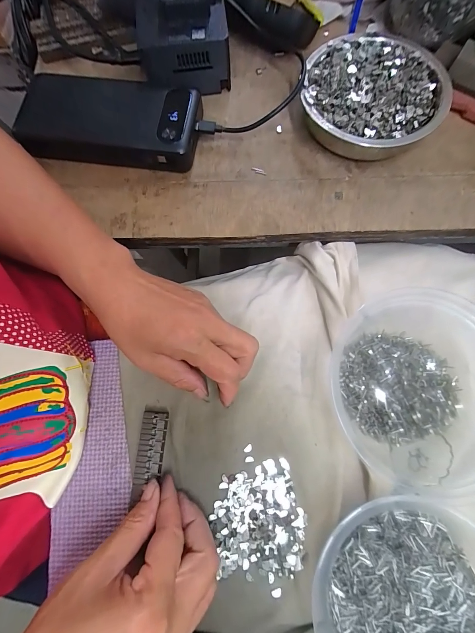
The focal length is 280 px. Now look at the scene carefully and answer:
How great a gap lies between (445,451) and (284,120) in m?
0.315

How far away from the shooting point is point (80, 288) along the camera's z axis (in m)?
0.194

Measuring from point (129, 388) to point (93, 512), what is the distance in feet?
0.314

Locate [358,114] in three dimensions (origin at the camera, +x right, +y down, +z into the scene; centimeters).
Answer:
(10.2, -17.0, 23.9)

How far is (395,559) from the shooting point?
187 millimetres

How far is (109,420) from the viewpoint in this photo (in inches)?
9.28

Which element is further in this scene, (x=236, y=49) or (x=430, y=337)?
(x=236, y=49)

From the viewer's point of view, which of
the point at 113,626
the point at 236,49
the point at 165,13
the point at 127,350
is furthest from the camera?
the point at 236,49

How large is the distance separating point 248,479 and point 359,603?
0.098 metres

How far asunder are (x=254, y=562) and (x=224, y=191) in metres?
0.295

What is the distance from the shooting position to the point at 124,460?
0.228 m

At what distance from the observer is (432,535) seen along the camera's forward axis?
0.190 meters

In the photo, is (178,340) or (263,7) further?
(263,7)

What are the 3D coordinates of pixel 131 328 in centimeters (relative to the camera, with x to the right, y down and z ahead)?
(-7.0, 0.8, 18.7)

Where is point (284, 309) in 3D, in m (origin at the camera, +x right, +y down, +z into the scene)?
(0.041, -0.006, 0.250)

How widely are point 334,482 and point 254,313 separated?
0.484ft

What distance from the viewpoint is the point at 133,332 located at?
7.37 inches

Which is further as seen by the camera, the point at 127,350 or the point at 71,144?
the point at 71,144

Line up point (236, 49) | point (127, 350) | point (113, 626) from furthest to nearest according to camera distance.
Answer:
point (236, 49), point (127, 350), point (113, 626)

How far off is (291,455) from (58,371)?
182 millimetres

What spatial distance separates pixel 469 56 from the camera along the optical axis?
0.787 ft

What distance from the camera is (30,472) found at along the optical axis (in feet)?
0.682

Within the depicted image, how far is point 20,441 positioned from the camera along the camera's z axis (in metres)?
0.195
